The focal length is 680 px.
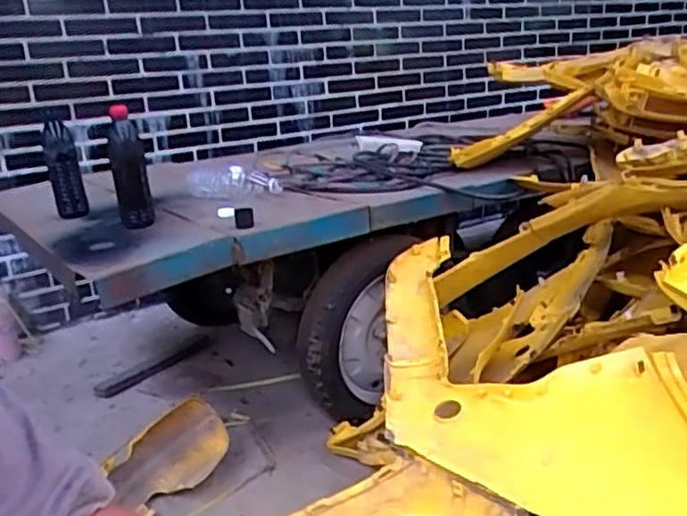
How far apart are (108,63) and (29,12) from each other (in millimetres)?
270

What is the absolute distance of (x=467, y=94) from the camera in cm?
272.0

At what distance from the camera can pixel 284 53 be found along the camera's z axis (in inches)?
94.91

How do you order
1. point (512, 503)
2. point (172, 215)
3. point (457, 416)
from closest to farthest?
point (512, 503) → point (457, 416) → point (172, 215)

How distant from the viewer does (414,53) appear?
2.444 meters

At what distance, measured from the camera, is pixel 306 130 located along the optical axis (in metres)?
2.524

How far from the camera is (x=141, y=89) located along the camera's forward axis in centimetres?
228.9

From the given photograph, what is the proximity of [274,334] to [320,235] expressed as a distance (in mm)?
498

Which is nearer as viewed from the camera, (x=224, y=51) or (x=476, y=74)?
(x=224, y=51)

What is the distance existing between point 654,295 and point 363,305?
2.047 ft

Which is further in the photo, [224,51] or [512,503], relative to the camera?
[224,51]

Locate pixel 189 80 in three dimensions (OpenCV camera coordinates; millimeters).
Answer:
(-533, -613, 2340)

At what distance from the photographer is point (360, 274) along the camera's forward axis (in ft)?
4.574

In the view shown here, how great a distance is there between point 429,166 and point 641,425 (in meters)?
0.822

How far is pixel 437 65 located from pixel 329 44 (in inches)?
16.54

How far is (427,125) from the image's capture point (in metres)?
2.428

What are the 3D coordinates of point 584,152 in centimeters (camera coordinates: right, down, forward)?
(67.9, -29.7, 190.0)

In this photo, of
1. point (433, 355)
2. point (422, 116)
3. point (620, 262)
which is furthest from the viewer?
point (422, 116)

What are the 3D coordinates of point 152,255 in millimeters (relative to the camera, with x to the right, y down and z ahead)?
(-313, -4, 1104)

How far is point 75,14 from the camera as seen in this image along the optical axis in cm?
213.3

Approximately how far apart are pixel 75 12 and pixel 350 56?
2.988 ft

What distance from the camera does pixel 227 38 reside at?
2316 mm

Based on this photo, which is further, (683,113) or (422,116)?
(422,116)
